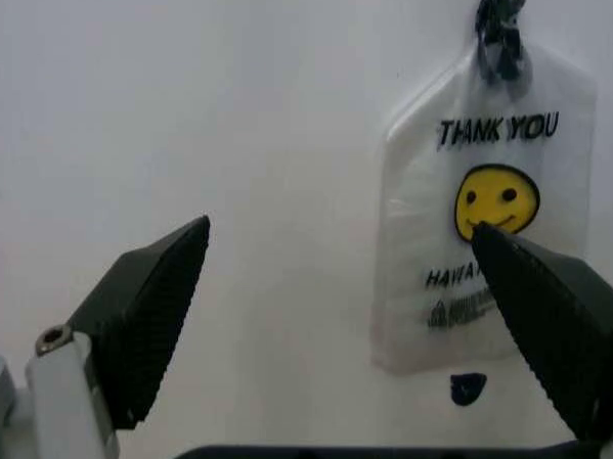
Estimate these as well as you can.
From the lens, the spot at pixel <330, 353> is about 48.6 centimetres away.
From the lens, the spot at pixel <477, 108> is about 42.9 centimetres away.
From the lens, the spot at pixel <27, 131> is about 37.4 centimetres away.
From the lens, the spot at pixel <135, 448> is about 47.6 centimetres away.
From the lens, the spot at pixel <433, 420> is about 54.2 centimetres away.
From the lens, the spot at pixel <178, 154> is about 40.1 centimetres away.
